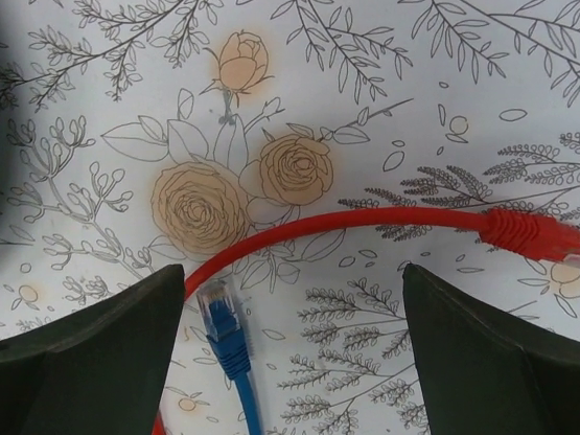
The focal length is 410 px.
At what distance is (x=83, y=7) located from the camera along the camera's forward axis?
5.40 inches

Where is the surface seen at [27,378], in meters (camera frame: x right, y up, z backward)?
(-0.041, -0.025, -0.064)

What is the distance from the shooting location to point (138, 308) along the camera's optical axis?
0.106 m

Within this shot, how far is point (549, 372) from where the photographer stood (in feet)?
0.202

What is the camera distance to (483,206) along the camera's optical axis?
142mm

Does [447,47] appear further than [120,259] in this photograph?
No

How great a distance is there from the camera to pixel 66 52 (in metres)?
0.144

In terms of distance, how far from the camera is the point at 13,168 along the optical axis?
16.4 cm

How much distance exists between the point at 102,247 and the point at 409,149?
0.128 m

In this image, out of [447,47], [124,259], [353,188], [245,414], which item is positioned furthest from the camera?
[245,414]

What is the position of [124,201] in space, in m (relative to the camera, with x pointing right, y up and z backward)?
(-0.065, 0.006, -0.162)

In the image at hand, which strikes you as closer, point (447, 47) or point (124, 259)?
point (447, 47)

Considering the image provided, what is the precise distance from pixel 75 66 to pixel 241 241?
0.279 ft

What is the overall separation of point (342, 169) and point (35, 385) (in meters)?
0.108

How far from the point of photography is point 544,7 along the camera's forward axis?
0.117 metres

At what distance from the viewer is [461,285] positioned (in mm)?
154

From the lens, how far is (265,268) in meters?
0.163

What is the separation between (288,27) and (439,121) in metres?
0.057

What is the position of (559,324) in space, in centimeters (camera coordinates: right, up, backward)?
(10.3, -4.1, -15.3)

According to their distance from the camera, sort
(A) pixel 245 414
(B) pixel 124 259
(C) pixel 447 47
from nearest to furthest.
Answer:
(C) pixel 447 47 < (B) pixel 124 259 < (A) pixel 245 414

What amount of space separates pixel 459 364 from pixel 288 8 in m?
0.112

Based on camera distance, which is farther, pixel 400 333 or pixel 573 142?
pixel 400 333

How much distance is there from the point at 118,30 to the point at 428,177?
116 mm
